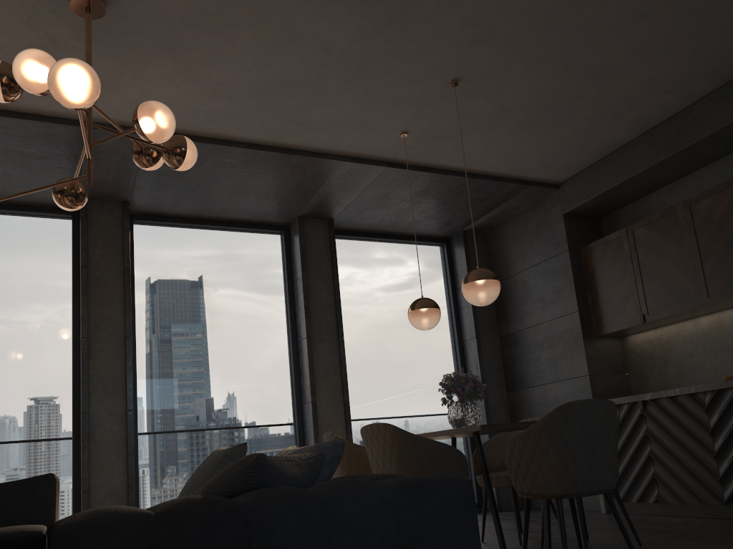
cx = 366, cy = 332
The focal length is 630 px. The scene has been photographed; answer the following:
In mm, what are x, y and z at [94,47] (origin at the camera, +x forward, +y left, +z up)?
(3557, 1529, 1605)

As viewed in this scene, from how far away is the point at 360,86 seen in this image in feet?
13.7

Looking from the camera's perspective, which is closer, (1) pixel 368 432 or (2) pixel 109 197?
(1) pixel 368 432

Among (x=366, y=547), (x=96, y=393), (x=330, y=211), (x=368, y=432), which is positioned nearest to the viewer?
(x=366, y=547)

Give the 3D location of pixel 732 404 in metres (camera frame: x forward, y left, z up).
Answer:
(4.41, -2.55, -0.50)

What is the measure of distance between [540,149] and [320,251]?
87.5 inches

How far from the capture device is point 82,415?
493 centimetres

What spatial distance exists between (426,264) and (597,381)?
2253 mm

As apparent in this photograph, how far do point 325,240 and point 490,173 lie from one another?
1698mm

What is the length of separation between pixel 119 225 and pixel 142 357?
1.14 m

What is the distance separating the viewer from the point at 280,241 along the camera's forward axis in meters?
6.31

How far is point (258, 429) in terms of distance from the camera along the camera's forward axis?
5.80 metres

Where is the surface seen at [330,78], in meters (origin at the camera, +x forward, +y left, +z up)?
(4.05, 0.23, 1.63)

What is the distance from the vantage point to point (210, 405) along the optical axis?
223 inches

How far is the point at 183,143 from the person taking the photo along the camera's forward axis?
11.1ft

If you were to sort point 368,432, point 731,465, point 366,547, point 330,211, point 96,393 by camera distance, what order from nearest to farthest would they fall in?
point 366,547 < point 368,432 < point 731,465 < point 96,393 < point 330,211

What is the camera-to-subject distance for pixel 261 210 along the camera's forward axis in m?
5.91

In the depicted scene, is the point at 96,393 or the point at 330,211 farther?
the point at 330,211

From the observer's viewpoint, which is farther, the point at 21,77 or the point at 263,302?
the point at 263,302

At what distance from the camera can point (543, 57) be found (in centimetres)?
404

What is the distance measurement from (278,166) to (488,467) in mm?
2858

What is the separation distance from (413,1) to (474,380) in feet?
7.36

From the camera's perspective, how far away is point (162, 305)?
5.67m
